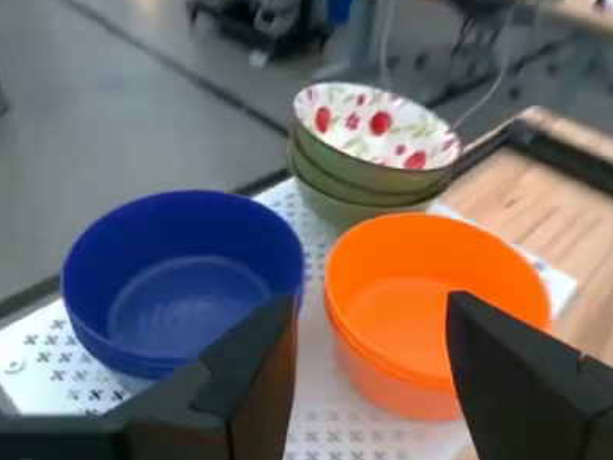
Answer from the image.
The 3D distance between the spot at [130, 181] and the spot at [10, 226] comes to 0.5 meters.
The 3D distance between the spot at [11, 134] and the spot at [172, 235] comes to 2.4 meters.
The 3D distance between the spot at [523, 92] and the spot at [312, 224] comes to 3.2 meters.
The difference in camera distance, the spot at [130, 181] minus the spot at [312, 224], is 1.8 meters.
Measured from the camera, the spot at [172, 235] is 0.3 meters away.
